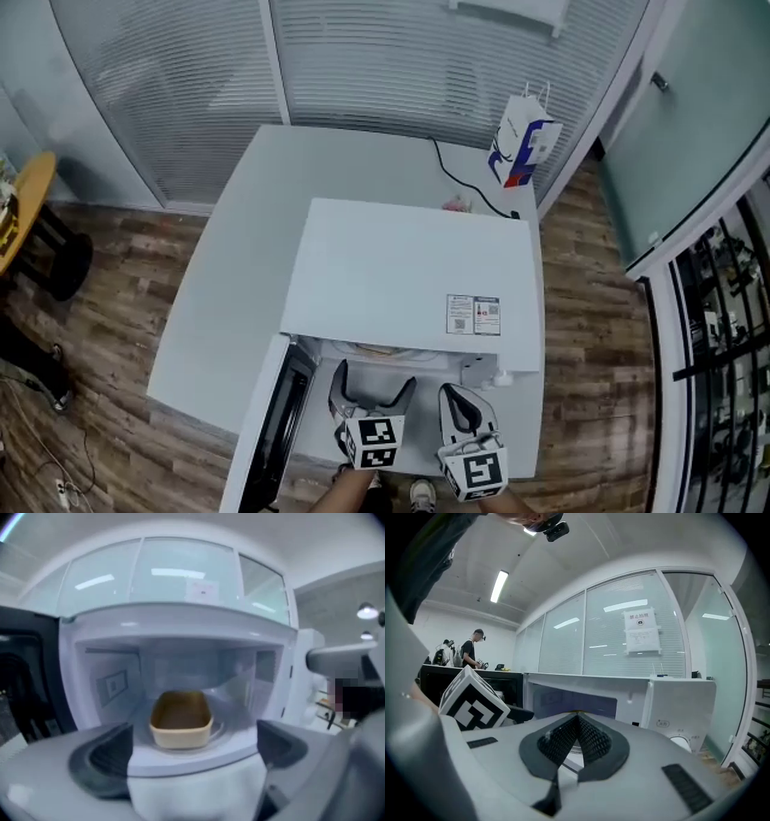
1. Give the depth of the microwave located at (175, 627) relative to the camera. Report lengths in inches. Number only.
3.8
2. Tell me the distance from the viewpoint to the point at (151, 636). Report lengths in inches. Number only.
3.8
3. So how far is the point at (271, 695) from the microwave located at (175, 627)? Report lengths in inches. Number only.
7.3
4. Work out how far the point at (138, 582) is from the camera's viewpoint. Report lengths in inches. Number only.
29.4
5. how far apart the point at (286, 626) and the point at (155, 610)
Report lengths in inches. Number only.
7.0
6. Am I right that the point at (271, 695) is closer to the camera than the point at (219, 621), or not? (Y/N)
N.
